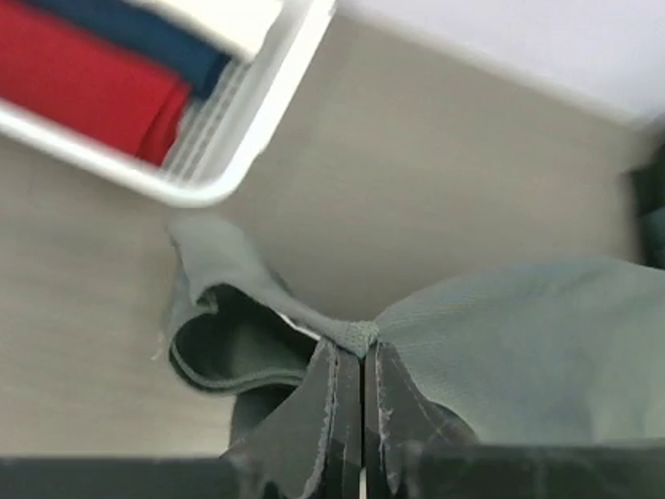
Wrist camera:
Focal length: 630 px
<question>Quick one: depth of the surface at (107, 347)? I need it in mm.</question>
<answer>Measured from the camera, the surface at (107, 347) is 488 millimeters away.</answer>
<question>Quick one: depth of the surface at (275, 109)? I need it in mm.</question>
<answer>Measured from the camera, the surface at (275, 109) is 471 millimeters away.</answer>
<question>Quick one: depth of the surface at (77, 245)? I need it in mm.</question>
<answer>Measured from the camera, the surface at (77, 245) is 507 millimeters away.</answer>
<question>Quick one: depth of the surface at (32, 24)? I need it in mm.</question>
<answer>Measured from the camera, the surface at (32, 24) is 486 millimeters away.</answer>
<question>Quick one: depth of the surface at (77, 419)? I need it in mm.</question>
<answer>Measured from the camera, the surface at (77, 419) is 466 millimeters away.</answer>
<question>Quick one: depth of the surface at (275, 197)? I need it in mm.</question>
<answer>Measured from the camera, the surface at (275, 197) is 563 millimeters away.</answer>
